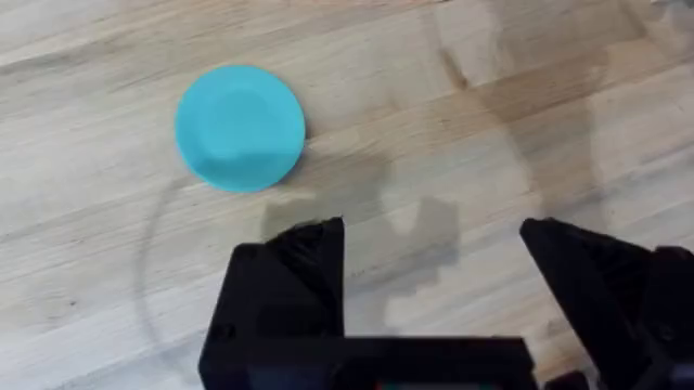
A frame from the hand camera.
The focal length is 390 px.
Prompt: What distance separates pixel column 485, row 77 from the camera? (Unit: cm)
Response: approximately 40.3 cm

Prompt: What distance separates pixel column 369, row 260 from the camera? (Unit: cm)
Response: approximately 38.7 cm

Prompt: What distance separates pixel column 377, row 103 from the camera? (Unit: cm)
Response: approximately 38.7 cm

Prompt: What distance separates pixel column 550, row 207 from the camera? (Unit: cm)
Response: approximately 41.4 cm

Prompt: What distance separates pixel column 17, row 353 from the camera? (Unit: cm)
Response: approximately 34.2 cm

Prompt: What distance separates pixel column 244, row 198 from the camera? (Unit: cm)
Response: approximately 36.9 cm

